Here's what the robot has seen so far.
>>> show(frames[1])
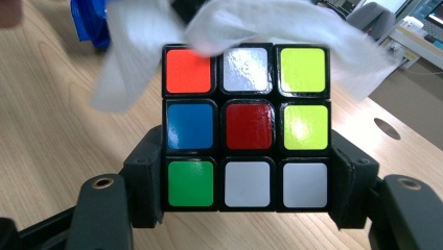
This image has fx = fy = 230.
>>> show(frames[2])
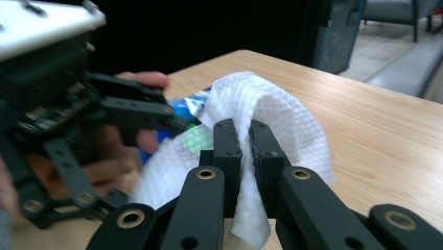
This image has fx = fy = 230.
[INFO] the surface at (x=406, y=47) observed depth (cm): 243
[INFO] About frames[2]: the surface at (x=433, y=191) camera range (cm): 25
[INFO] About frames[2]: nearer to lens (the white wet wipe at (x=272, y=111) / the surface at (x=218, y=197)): surface at (x=218, y=197)
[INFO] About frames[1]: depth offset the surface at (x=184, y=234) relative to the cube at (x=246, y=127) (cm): 6
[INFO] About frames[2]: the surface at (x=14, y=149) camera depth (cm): 12
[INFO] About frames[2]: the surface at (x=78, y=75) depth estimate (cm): 14
